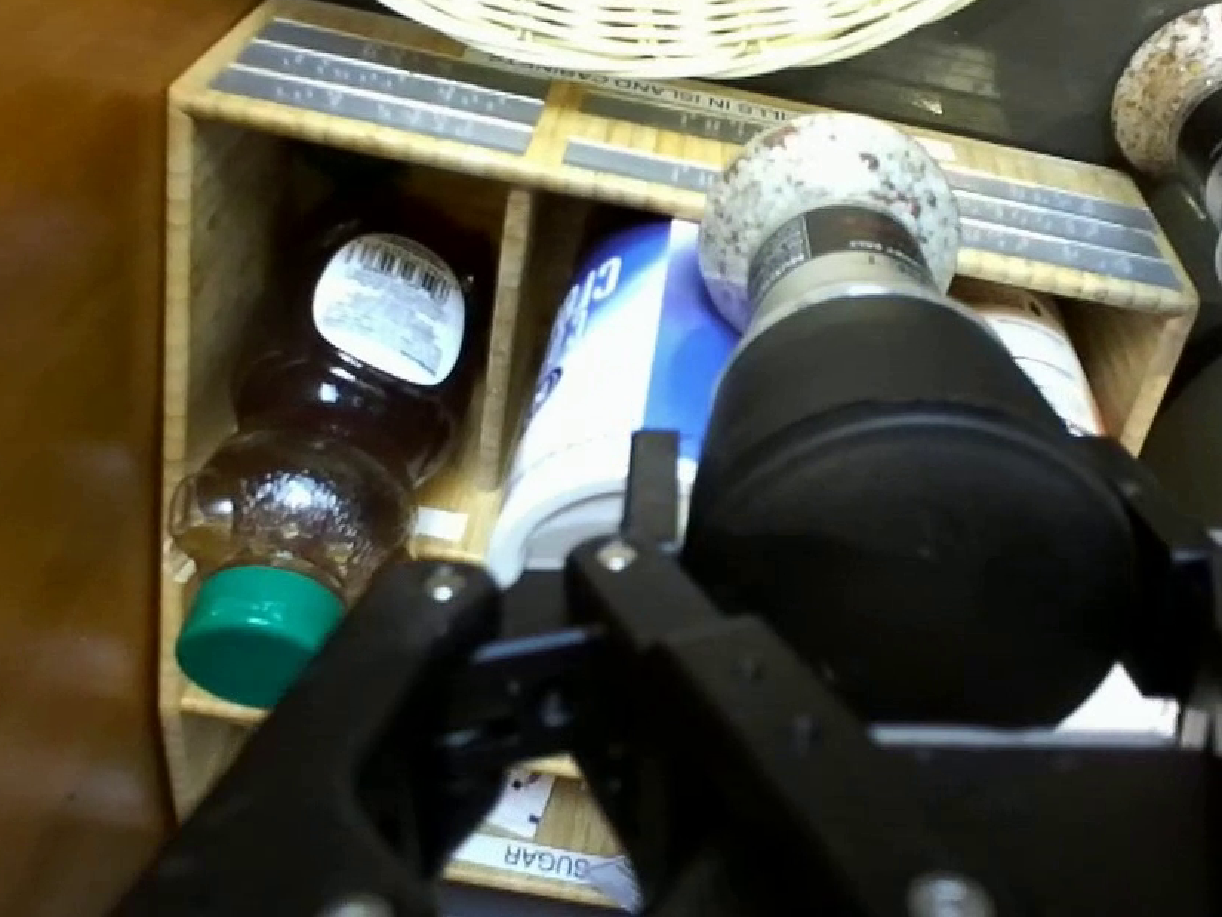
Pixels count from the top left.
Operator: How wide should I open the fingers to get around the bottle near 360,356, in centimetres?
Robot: 6.1 centimetres
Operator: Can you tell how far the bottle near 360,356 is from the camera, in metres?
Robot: 0.325 metres
